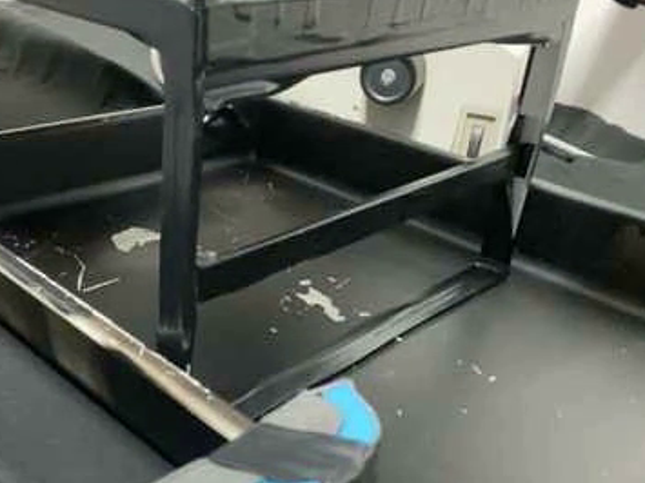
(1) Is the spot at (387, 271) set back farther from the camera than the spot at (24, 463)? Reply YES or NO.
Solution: YES
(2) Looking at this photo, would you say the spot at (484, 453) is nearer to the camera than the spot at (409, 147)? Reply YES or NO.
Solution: YES
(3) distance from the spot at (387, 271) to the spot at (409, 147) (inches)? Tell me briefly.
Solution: Roughly 3.7 in.
